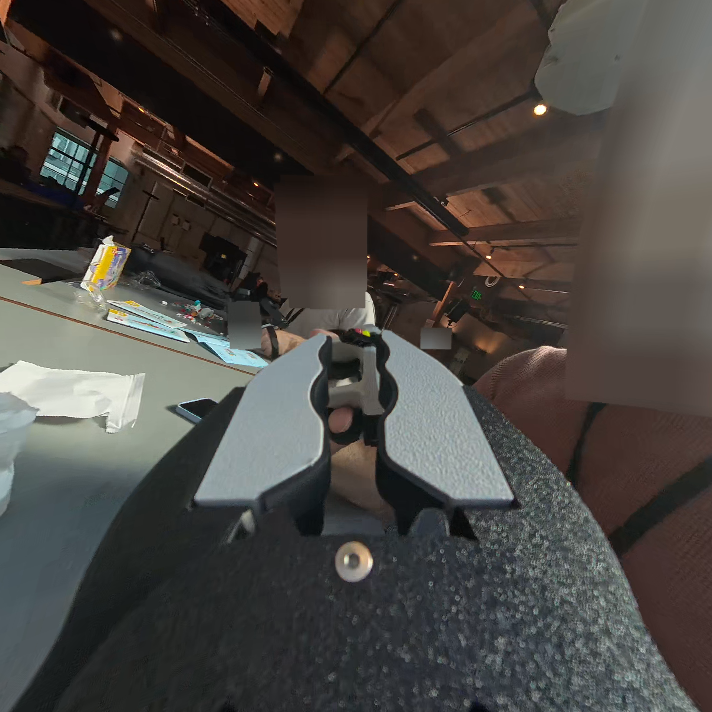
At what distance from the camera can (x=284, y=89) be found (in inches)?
156.36

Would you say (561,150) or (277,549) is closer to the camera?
(277,549)

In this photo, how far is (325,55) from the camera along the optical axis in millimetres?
3179

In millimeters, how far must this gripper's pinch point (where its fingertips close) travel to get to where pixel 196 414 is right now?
382

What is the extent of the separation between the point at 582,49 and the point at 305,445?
2.24 meters

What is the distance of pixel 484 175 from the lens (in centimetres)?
356.7

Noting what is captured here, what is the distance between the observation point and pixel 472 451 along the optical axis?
73mm

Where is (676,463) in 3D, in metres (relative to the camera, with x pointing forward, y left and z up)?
(0.224, -0.240, -0.080)

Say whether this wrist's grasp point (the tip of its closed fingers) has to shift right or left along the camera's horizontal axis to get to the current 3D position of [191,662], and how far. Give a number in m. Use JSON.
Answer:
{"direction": "left", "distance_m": 0.022}

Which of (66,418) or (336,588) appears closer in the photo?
(336,588)

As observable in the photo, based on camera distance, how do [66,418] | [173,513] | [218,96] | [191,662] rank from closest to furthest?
[191,662], [173,513], [66,418], [218,96]

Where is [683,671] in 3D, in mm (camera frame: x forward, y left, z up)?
(176, -193, -186)

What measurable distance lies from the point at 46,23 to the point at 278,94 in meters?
2.45

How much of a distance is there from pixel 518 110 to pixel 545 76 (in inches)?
60.94

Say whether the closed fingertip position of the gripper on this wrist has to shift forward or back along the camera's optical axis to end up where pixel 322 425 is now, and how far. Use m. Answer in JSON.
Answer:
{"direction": "back", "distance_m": 0.064}

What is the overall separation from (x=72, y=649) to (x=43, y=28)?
19.206 ft

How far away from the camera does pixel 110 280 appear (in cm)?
91.7

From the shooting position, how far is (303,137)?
454.5 cm

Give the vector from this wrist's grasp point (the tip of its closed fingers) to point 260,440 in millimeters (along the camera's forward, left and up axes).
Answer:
(-68, 24, -31)

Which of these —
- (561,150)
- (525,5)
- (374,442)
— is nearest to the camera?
(374,442)

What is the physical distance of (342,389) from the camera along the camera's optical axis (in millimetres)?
189

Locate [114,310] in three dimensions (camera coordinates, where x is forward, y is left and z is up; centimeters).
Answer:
(75.7, 61.1, 11.5)

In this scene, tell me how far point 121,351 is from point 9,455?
430 millimetres

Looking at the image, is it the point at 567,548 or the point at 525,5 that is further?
the point at 525,5

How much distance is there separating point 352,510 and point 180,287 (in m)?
1.42

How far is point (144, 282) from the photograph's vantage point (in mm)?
1220

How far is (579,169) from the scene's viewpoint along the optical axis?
3.09 metres
